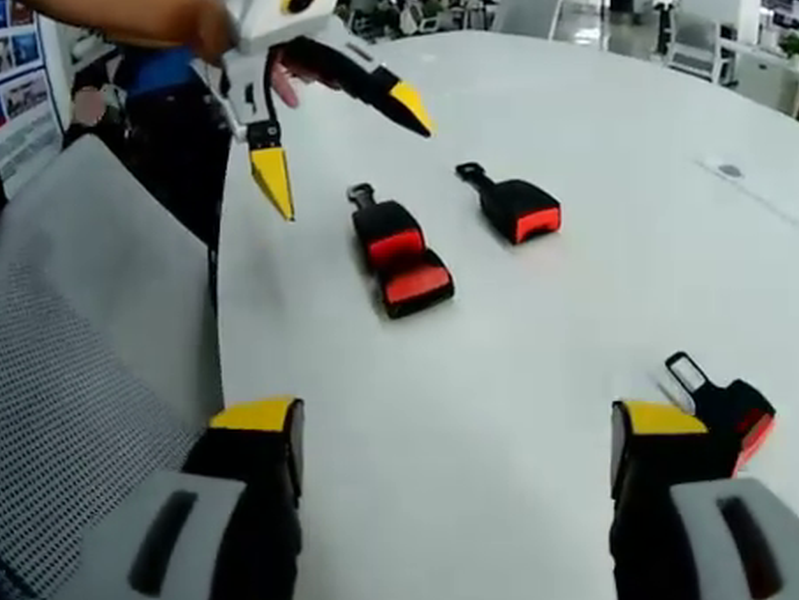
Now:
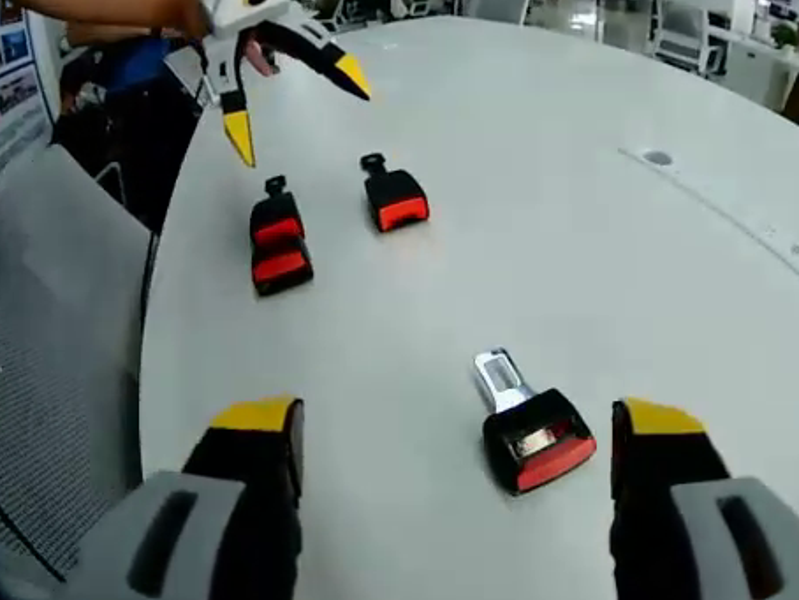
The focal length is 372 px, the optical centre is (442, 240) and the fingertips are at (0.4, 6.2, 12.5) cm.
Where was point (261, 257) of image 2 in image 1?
[387, 274]
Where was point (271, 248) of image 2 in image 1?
[392, 264]
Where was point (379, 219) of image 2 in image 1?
[512, 230]
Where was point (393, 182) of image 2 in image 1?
[517, 191]
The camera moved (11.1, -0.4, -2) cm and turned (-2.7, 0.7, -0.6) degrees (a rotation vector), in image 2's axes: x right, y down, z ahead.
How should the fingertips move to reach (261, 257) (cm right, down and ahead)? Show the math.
Match in image 1: (387, 274)
Lens distortion: too large to triangulate
Depth by eye ~ 27.7 cm
Right of the camera ~ -14.8 cm
Down from the camera ~ 1.4 cm
From the fingertips = (right, down, depth) - fingertips = (-14.8, 1.4, 27.7) - (0.4, 6.2, 12.5) = (-15.2, -4.8, 15.2) cm
Would closing now pinch that exact spot? no
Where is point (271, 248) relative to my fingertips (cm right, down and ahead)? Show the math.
Match in image 1: (392, 264)
Lens distortion: too large to triangulate
Depth by eye ~ 29.0 cm
Right of the camera ~ -14.4 cm
Down from the camera ~ 0.7 cm
From the fingertips = (right, down, depth) - fingertips = (-14.4, 0.7, 29.0) - (0.4, 6.2, 12.5) = (-14.8, -5.5, 16.5) cm
Would closing now pinch that exact spot? no
